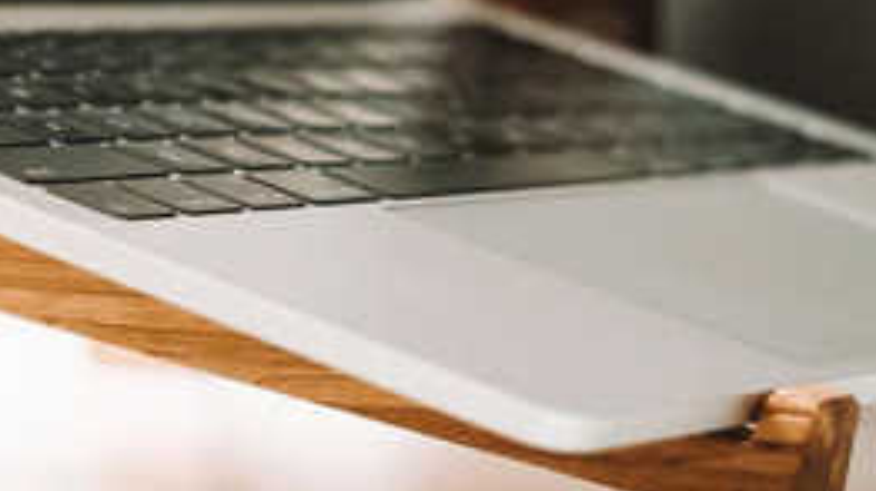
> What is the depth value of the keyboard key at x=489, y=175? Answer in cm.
About 69.8 centimeters
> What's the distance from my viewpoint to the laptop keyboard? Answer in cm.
About 71.3 centimeters
